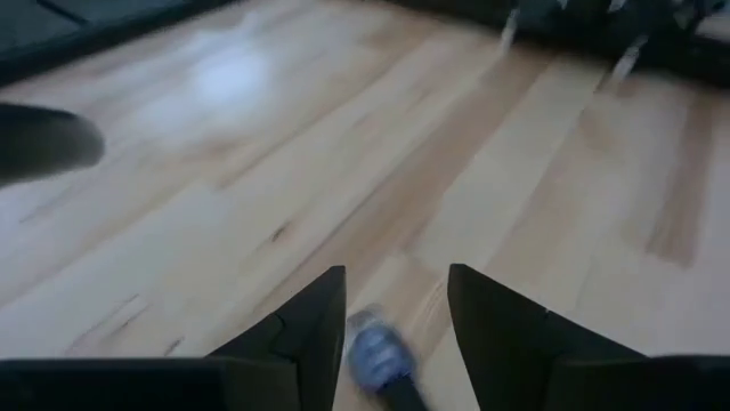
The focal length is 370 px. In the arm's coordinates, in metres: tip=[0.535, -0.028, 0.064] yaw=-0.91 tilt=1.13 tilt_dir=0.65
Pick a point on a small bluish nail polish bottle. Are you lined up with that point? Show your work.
Small bluish nail polish bottle: at (382, 359)
Where the gripper would land if lowered straight down: (389, 352)
Gap right in the picture ≈ -0.002 m
Gap up in the picture ≈ -0.002 m
Picture right, in the arm's axes = (cos(yaw), sin(yaw)) = (cos(-0.91), sin(-0.91)) = (0.614, -0.790)
Picture up, in the arm's axes = (-sin(yaw), cos(yaw)) = (0.790, 0.614)
Move = gap right × picture right + gap up × picture up = -0.002 × (0.614, -0.790) + (-0.002) × (0.790, 0.614) = (-0.003, 0.000) m
Goal = tip + move = (0.535, -0.028) + (-0.003, 0.000) = (0.532, -0.028) m
Distance to move = √((-0.003)² + 0.000²) = 0.003 m
Lined up (within 0.02 m)? 0.003 < 0.02, so yes
